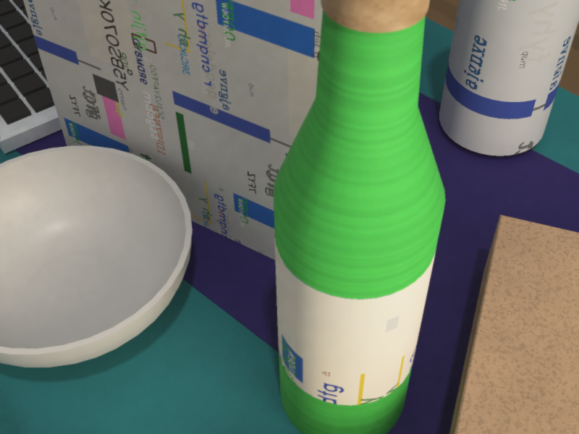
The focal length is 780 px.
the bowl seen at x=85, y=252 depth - 43 cm
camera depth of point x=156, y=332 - 40 cm
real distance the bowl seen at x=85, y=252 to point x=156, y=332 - 7 cm
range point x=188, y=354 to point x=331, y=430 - 9 cm
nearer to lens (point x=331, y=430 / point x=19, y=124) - point x=331, y=430
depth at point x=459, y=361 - 39 cm
